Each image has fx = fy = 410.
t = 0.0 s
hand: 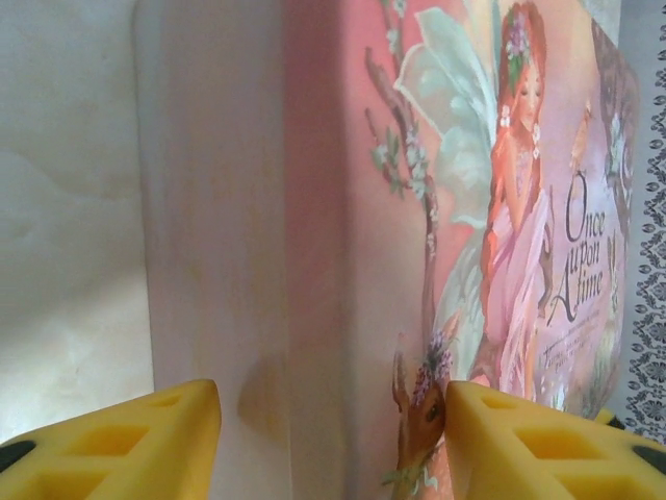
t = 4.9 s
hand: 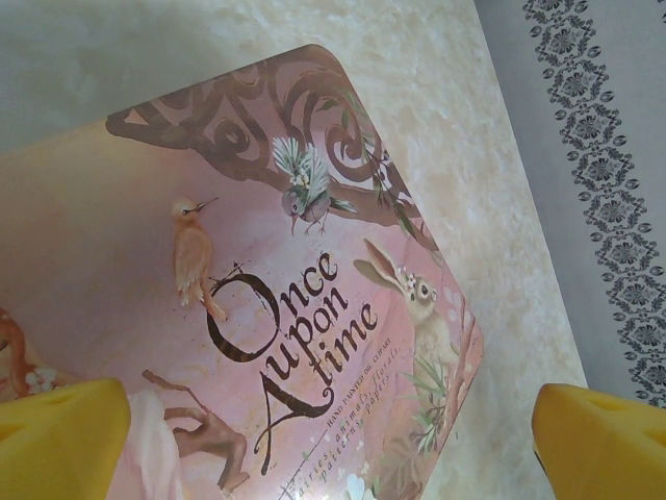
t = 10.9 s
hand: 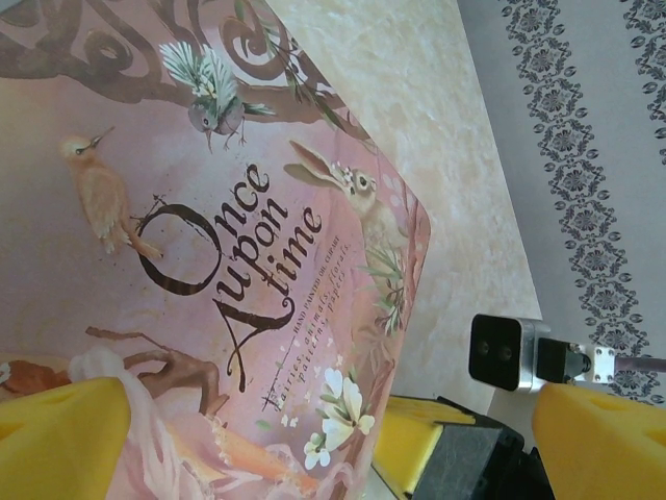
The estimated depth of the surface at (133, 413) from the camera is 4.1 inches.
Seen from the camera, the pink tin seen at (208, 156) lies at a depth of 5.4 inches.
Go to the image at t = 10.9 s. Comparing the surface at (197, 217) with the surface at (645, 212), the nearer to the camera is the surface at (197, 217).
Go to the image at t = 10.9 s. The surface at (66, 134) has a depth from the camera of 4.3 inches.
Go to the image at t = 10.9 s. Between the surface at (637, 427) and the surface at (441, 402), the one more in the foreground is the surface at (637, 427).
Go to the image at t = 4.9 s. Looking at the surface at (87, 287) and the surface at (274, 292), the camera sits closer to the surface at (87, 287).
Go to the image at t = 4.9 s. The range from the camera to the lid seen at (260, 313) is 5.2 inches.
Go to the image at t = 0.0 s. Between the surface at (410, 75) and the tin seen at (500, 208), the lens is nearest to the surface at (410, 75).
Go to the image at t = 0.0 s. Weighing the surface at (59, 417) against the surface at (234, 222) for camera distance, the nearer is the surface at (234, 222).
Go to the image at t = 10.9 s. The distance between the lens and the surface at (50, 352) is 3.7 inches.
